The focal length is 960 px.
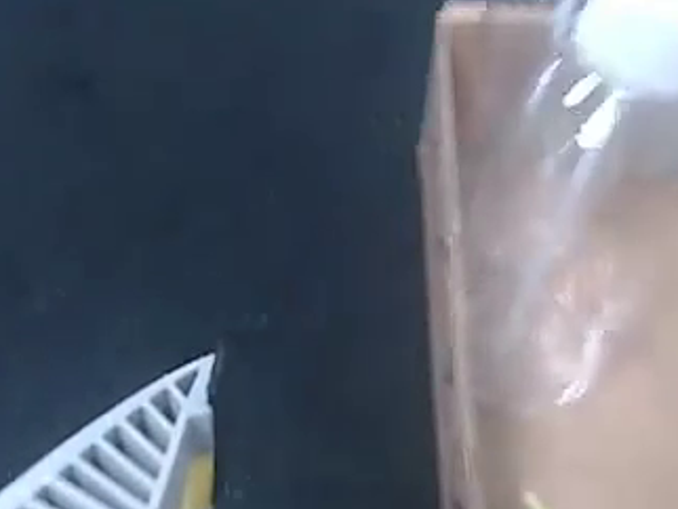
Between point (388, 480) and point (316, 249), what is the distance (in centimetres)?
6.7

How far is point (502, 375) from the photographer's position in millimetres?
241

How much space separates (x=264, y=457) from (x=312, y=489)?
0.014 meters

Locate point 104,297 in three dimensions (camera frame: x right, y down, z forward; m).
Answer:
(-0.062, 0.011, 0.252)

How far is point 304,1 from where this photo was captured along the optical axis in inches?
12.51

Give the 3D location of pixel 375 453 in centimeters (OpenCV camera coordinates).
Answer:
(0.9, 4.7, 23.1)

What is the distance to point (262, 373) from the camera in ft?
0.793

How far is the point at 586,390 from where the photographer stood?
241 millimetres

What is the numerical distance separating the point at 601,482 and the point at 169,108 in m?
0.162

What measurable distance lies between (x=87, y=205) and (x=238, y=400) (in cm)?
7.5

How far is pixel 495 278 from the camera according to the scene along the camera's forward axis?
0.768ft

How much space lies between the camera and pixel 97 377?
0.786ft

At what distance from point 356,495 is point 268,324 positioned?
0.163 feet

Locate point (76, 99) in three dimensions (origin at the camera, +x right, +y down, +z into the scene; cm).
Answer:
(-8.0, -4.7, 29.0)

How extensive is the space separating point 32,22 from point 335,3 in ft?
0.327

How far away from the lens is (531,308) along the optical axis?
0.241 m

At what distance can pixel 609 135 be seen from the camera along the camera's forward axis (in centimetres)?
18.4

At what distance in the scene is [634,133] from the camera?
7.18 inches
